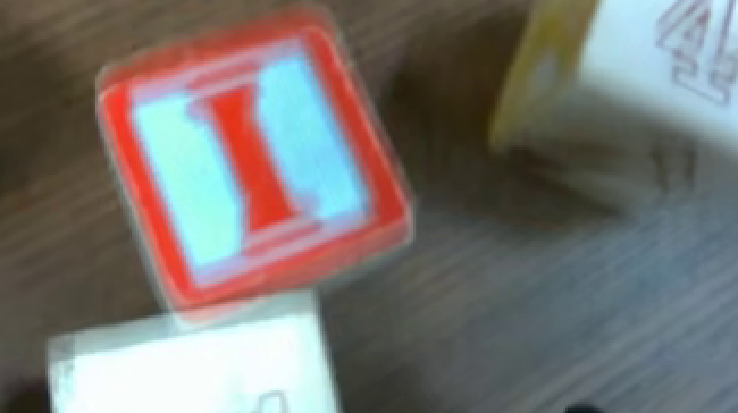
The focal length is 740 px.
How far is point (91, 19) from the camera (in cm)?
12.5
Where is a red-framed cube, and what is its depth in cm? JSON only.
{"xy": [260, 175], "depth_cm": 9.0}
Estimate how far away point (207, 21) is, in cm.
12.8
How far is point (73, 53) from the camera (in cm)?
12.3
